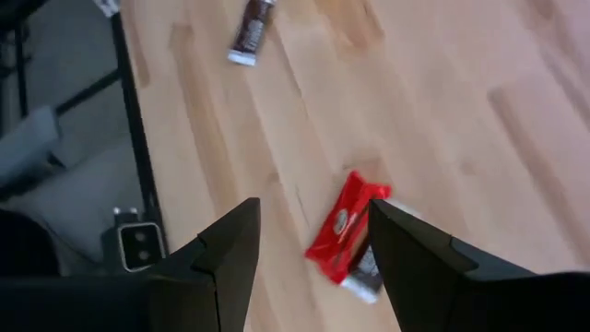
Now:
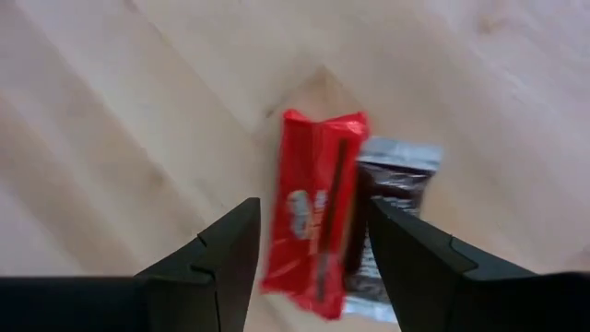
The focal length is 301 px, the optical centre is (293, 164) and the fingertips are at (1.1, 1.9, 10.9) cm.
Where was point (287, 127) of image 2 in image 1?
[350, 179]
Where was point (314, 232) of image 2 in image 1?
[343, 232]
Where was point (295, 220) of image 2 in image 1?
[337, 223]
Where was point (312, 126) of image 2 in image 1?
[362, 184]
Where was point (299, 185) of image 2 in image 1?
[345, 207]
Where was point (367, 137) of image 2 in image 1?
[387, 197]
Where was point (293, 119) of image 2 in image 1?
[355, 176]
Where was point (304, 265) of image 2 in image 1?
[332, 247]
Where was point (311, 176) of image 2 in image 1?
[353, 205]
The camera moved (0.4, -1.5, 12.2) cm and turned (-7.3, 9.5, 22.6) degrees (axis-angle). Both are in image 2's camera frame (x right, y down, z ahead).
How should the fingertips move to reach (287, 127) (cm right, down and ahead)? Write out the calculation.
Match in image 1: (350, 179)
Lens distortion: small
Without the rotation = (350, 179) rotated by (7.3, -9.5, -22.6) degrees = (295, 128)
Disparity in x = 295 - 287 = 8 px, too small to triangulate
Estimated depth: about 12.0 cm
Right of the camera = (x - centre x) * depth / focal length = (287 - 293) * 12.0 / 301 = -0.2 cm
Down from the camera = (y - centre y) * depth / focal length = (127 - 164) * 12.0 / 301 = -1.5 cm
From the fingertips = (right, down, depth) - fingertips = (-0.2, -1.5, 12.0) - (1.1, 1.9, 10.9) = (-1.3, -3.4, 1.1) cm
Between the fingers? no
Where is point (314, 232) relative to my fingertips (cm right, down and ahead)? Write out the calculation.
Match in image 1: (343, 232)
Lens distortion: small
Without the rotation = (343, 232) rotated by (7.3, -9.5, -22.6) degrees = (308, 179)
Disparity in y = 179 - 232 = -53 px
Pixels from centre = 179 - 164 = 15 px
Depth = (focal length * move down - pixels from centre * move ahead) / disparity = (301 * (-1.5) - 15 * 12.2) / (-53) = (-451.5 - 183) / (-53) = -634.5 / (-53) = 12.0 cm
Right of the camera = (x - centre x) * depth / focal length = (314 - 293) * 12.0 / 301 = 0.8 cm
Down from the camera = (y - centre y) * depth / focal length = (232 - 164) * 12.0 / 301 = 2.7 cm
From the fingertips = (right, down, depth) - fingertips = (0.8, 2.7, 12.0) - (1.1, 1.9, 10.9) = (-0.3, 0.8, 1.1) cm
Between the fingers? maybe
